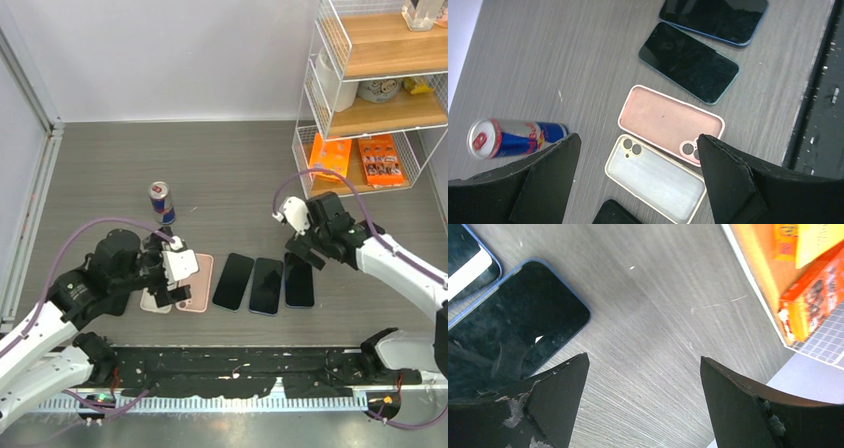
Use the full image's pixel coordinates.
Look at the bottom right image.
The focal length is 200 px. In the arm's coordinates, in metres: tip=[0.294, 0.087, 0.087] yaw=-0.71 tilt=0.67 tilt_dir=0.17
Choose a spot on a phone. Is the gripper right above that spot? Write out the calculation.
Phone: at (518, 322)
Spot straight below the gripper: (612, 329)
Gap right in the picture ≈ -0.081 m
Gap up in the picture ≈ 0.020 m
Picture right, in the arm's axes = (cos(yaw), sin(yaw)) = (cos(-0.71), sin(-0.71)) = (0.758, -0.652)
Picture up, in the arm's axes = (-sin(yaw), cos(yaw)) = (0.652, 0.758)
Move = gap right * picture right + gap up * picture up = -0.081 * (0.758, -0.652) + 0.020 * (0.652, 0.758) = (-0.048, 0.068) m
Target = tip + move = (0.294, 0.087) + (-0.048, 0.068) = (0.246, 0.155) m
Distance to move = sqrt((-0.048)^2 + 0.068^2) = 0.083 m
Lined up (within 0.02 m)? 0.083 >= 0.02, so no
